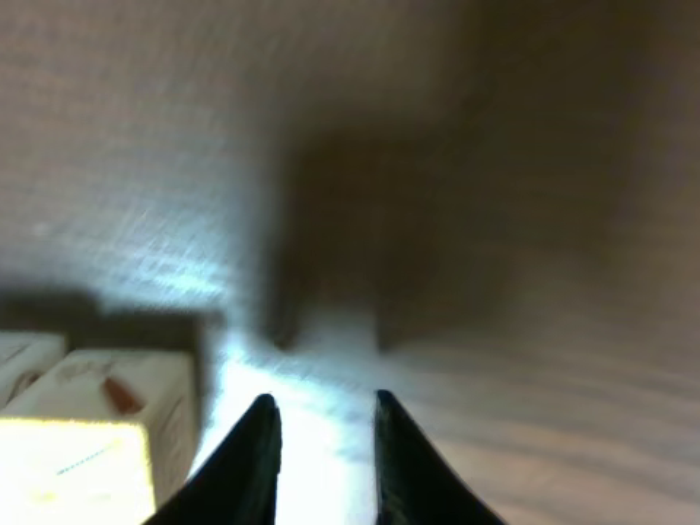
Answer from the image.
<question>What's the depth of the yellow block near (73, 455) in this frame in mm? Say it as you would aloud.</question>
<answer>Eighty-one millimetres</answer>
<question>How far away does the point at (47, 306) sit from the point where this was shot in mm? Say it as you would aloud.</question>
<answer>One hundred four millimetres</answer>
<question>Estimate how far from the lens the point at (438, 238) is. Give it in mm. Say it as you would aloud.</question>
<answer>One hundred five millimetres</answer>
<question>i need the depth for the point at (636, 140)
Give it in mm. Say it as you would aloud.</question>
<answer>One hundred three millimetres</answer>
<question>Camera distance of the point at (129, 75) in mm? Say it as you would aloud.</question>
<answer>Ninety-four millimetres</answer>
<question>How much distance separates the camera from the point at (185, 350) in mm? Say it as you would aloud.</question>
<answer>One hundred nine millimetres</answer>
<question>The point at (379, 372) is how far from the camera in mm? Say it as you would aloud.</question>
<answer>One hundred twelve millimetres</answer>
